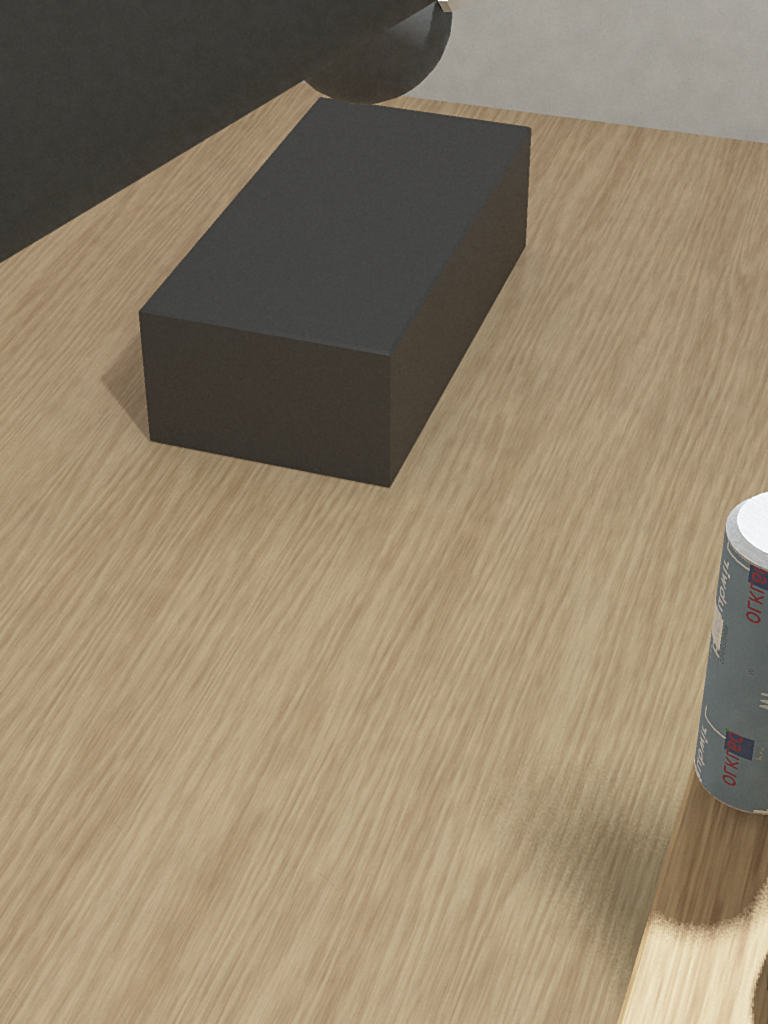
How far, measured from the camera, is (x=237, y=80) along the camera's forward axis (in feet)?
0.956

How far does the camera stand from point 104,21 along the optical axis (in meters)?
0.272

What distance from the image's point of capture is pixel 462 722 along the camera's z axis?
219.2cm

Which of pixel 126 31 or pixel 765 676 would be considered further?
pixel 765 676

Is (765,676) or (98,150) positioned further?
(765,676)

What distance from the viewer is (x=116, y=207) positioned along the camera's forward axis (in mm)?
3185

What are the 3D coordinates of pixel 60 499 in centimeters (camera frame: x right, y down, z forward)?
(-42.5, -1.6, 253.4)

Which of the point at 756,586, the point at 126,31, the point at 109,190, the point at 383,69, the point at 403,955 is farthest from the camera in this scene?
the point at 403,955

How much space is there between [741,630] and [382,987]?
1.225m

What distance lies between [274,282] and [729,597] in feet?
6.139

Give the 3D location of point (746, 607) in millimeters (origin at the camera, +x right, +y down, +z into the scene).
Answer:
(139, 37, 739)

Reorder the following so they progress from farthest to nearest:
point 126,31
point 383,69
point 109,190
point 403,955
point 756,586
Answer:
point 403,955
point 383,69
point 756,586
point 109,190
point 126,31

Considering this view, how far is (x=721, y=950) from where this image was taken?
74.3 centimetres

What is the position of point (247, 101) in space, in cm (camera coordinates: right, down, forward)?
(-2.1, -6.4, 30.2)

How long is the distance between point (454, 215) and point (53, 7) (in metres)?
2.476

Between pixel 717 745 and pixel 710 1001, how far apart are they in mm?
110

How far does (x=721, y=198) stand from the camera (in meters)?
3.208

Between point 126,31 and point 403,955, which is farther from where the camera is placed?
point 403,955

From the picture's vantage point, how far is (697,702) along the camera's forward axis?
2.218 m

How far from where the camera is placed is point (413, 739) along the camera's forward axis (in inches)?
85.41

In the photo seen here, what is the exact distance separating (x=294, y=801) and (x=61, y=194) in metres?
1.841

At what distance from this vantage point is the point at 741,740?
30.52 inches

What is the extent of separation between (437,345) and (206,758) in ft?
2.490
